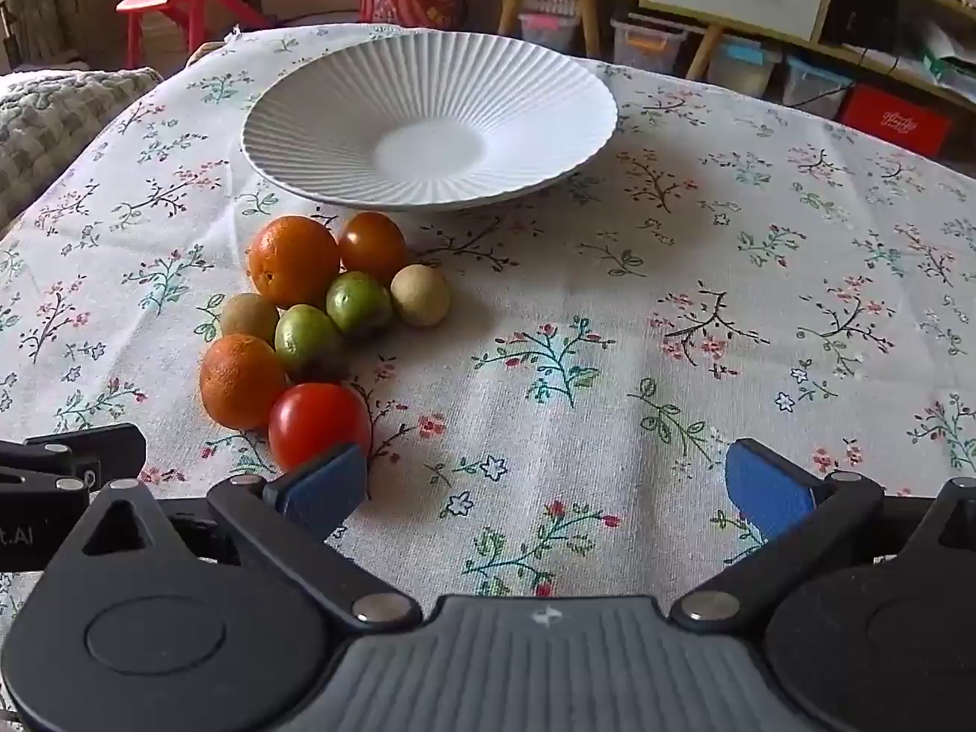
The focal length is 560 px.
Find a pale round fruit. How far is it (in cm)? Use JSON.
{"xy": [419, 287], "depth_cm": 22.0}
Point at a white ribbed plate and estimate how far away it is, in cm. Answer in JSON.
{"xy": [410, 122], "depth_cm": 32.9}
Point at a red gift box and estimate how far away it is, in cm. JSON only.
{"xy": [888, 118], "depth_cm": 106.9}
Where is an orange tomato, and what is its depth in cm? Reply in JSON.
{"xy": [372, 247], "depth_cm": 22.8}
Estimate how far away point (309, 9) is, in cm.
137.3
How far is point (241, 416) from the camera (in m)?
0.175
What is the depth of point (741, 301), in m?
0.258
